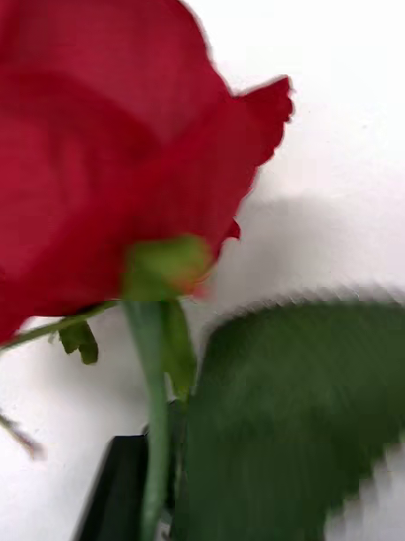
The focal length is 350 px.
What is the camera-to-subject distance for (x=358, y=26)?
0.455 feet

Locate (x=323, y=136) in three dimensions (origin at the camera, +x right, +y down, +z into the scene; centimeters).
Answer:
(4.5, -5.0, 13.0)

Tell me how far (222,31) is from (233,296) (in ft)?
0.360

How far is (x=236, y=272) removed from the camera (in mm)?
123

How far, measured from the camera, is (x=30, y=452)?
114 millimetres

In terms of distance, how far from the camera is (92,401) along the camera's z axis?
0.379ft

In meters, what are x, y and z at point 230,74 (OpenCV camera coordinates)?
(0.011, -0.079, 0.139)

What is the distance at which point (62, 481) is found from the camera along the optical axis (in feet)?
0.365

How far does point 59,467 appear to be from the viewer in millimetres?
112

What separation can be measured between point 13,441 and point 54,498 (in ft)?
0.076

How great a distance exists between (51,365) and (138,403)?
0.033 m

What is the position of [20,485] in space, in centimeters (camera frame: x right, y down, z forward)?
(-6.0, 7.1, 11.2)

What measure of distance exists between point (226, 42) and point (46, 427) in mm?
161

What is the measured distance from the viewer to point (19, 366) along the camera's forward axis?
0.120 metres

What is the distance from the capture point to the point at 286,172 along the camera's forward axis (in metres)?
0.129

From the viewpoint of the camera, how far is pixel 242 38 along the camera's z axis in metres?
0.141
